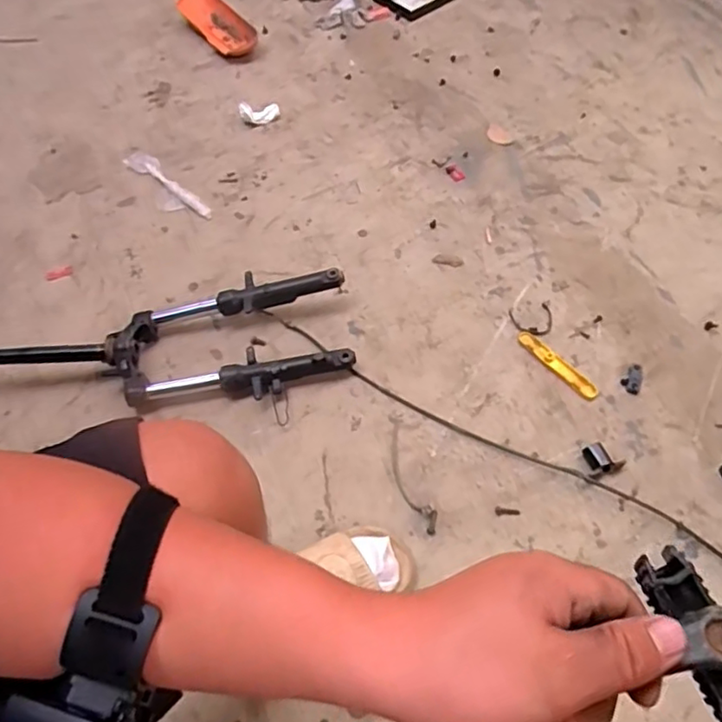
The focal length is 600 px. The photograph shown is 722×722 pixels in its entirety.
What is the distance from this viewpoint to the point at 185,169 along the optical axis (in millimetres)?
1241

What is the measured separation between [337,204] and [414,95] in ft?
1.19

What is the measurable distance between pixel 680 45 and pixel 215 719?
1.70 meters

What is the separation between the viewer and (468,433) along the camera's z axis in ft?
3.08

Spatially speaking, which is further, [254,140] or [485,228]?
[254,140]

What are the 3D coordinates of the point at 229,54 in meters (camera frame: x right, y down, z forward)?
(-0.320, -0.750, 1.400)

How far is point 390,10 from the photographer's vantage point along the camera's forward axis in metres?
1.50

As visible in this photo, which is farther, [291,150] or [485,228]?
[291,150]

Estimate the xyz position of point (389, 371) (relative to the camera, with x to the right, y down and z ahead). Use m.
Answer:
(0.047, 0.016, 0.998)

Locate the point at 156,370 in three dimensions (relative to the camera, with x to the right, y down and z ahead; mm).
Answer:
(-356, 14, 1037)

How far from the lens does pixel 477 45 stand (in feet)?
4.77

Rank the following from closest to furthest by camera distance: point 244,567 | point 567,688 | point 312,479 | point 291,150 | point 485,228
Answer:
point 567,688 → point 244,567 → point 312,479 → point 485,228 → point 291,150

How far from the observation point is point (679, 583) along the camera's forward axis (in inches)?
11.74

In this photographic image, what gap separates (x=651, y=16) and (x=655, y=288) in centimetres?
92.8

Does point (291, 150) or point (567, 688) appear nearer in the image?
point (567, 688)

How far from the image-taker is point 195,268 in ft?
3.70

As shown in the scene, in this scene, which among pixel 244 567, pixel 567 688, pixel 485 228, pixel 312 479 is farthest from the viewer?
pixel 485 228

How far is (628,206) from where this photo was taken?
3.830ft

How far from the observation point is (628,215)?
1.15m

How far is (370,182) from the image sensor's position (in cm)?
123.3

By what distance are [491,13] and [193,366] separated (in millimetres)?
1232

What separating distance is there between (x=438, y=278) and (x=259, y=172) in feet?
1.53

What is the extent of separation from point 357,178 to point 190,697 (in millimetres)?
957
